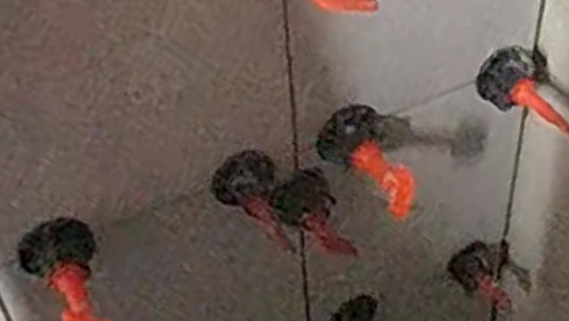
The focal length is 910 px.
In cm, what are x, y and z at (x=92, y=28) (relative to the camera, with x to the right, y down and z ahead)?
(-7.2, -5.0, 36.5)

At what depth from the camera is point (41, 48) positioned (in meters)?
0.360

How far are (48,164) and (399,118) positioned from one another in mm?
183

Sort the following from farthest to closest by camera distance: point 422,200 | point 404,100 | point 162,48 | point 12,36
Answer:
point 422,200, point 404,100, point 162,48, point 12,36

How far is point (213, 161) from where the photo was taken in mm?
436

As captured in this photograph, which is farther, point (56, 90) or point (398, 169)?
point (398, 169)

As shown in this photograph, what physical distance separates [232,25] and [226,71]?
22mm

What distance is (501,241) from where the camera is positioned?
0.606 meters

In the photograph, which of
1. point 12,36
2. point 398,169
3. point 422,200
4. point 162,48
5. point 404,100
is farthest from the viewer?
point 422,200

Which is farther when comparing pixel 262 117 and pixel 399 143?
pixel 399 143

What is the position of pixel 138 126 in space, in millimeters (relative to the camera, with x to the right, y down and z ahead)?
(-62, -14, 408)

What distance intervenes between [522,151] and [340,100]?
0.521 feet

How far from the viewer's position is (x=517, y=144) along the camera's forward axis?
0.547 m

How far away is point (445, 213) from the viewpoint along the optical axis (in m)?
0.560

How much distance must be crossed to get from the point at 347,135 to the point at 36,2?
17.0 centimetres

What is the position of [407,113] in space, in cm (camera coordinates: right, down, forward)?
(6.6, -2.5, 48.6)

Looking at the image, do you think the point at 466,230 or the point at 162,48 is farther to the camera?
the point at 466,230

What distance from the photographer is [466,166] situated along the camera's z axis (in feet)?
1.767

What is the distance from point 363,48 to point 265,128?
2.36 inches

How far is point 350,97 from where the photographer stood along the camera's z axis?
1.487 ft

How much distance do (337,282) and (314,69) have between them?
0.164 m

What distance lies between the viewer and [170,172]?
430mm

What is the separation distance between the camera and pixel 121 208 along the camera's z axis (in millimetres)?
429
